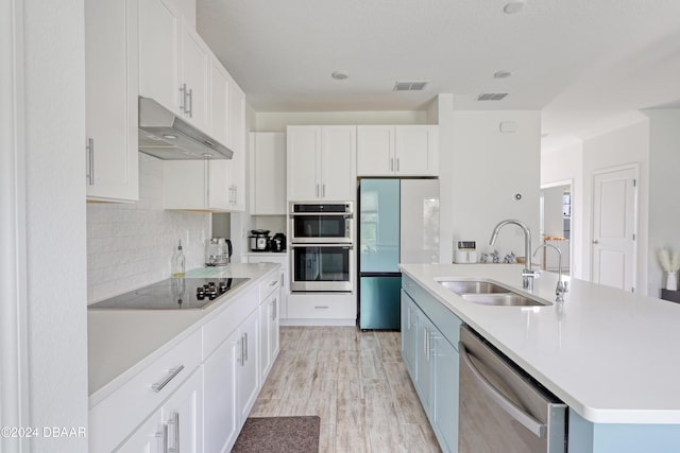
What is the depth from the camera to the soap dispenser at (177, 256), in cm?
246.7
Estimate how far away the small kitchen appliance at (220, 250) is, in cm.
305.5
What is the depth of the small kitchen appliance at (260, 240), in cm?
425.0
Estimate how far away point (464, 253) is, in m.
4.25
